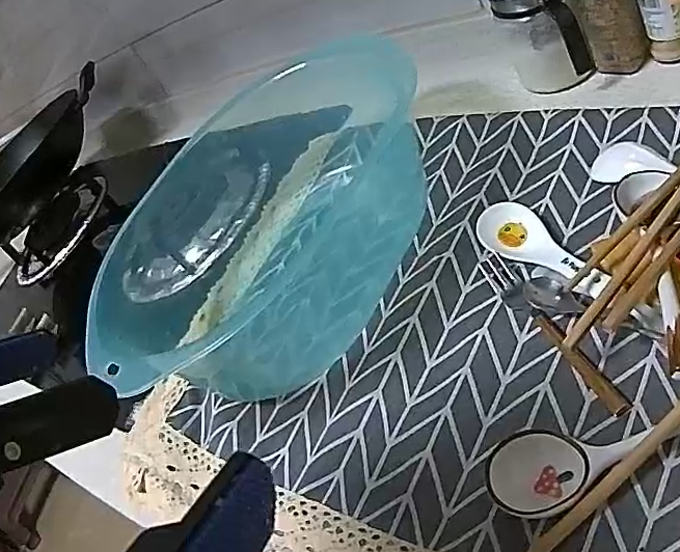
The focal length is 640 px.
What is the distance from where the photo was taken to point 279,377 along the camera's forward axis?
16.80 inches

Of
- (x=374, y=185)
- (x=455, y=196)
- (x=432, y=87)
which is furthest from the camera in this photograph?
(x=432, y=87)

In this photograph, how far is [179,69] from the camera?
0.938 m

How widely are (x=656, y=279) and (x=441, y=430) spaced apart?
0.154m

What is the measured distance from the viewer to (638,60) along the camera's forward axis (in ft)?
1.595

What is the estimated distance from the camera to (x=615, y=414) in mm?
312

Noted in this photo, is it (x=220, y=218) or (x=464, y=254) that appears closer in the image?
(x=464, y=254)

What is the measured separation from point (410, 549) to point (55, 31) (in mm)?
1069

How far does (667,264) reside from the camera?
0.323 metres

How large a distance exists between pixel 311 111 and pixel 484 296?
1.016ft

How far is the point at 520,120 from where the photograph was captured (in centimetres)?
51.6

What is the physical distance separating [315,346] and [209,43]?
0.597 meters

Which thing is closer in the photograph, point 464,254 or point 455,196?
point 464,254

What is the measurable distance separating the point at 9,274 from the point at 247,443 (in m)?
0.830

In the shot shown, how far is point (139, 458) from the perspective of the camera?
19.57 inches

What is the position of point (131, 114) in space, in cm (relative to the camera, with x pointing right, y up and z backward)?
(-39.9, 28.6, -111.0)

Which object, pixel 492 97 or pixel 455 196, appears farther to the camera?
pixel 492 97

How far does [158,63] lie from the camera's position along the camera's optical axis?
95.3 cm

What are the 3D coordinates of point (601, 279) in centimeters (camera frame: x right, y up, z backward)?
(15.2, -0.2, -35.0)

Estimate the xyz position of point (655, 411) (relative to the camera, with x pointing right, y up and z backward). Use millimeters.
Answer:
(164, -73, -302)

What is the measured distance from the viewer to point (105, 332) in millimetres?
469

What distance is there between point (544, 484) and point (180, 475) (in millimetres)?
282

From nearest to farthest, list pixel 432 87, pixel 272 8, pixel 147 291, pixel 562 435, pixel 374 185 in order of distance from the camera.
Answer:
pixel 562 435 < pixel 374 185 < pixel 147 291 < pixel 432 87 < pixel 272 8
